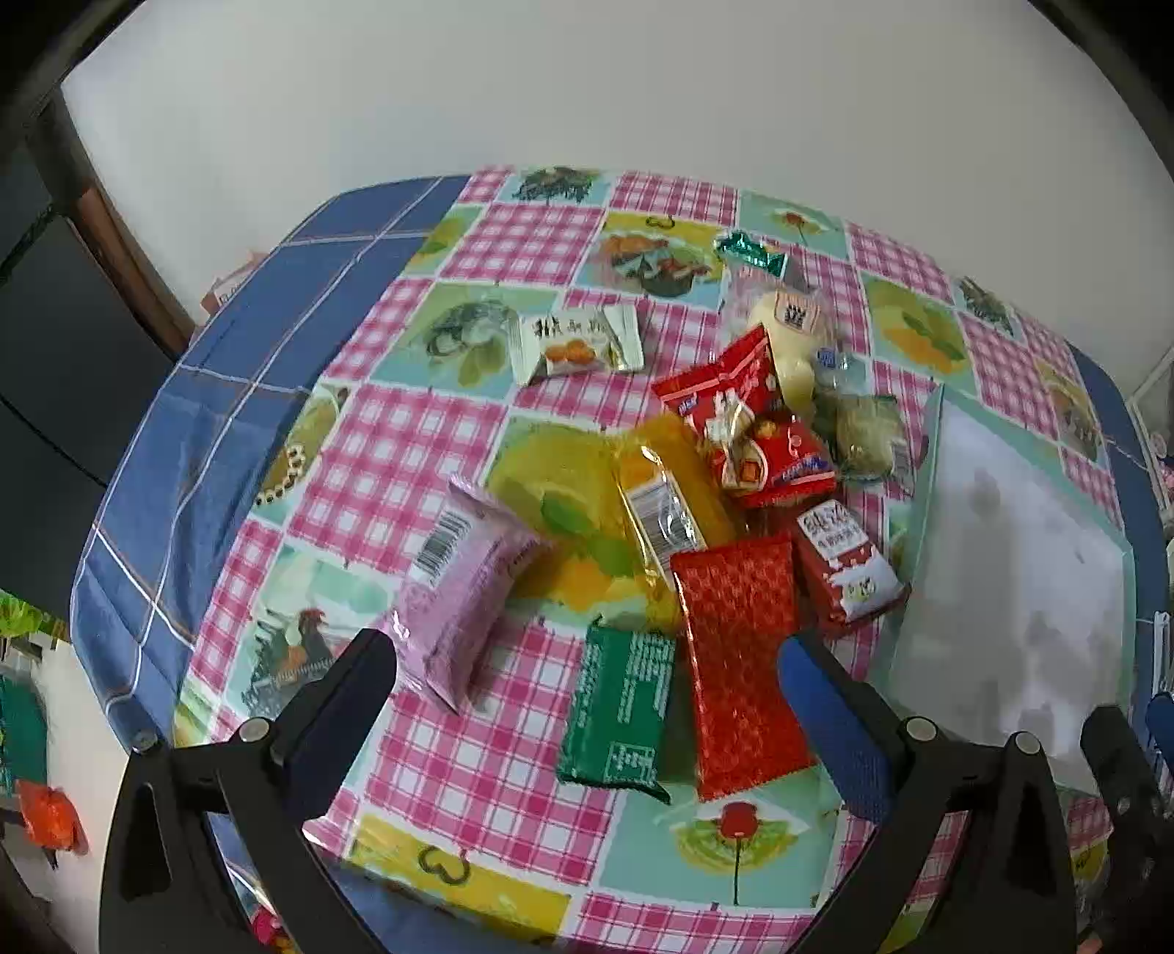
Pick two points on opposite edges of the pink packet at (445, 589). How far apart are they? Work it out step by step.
Physical size: about 4.9 cm
Edge pixels: (408, 571), (500, 616)
Apparent size = sqrt((500 - 408)^2 + (616 - 571)^2) = 102 px
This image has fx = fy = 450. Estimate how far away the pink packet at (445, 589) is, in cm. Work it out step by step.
Distance = focal length * physical size / apparent size = 450 * 4.9 / 102 = 21.6 cm
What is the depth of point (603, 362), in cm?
28.0
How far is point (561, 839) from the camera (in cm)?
17.0
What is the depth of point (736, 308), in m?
0.267
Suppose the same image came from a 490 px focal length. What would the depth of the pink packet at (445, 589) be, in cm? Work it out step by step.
Distance = focal length * physical size / apparent size = 490 * 4.9 / 102 = 23.5 cm
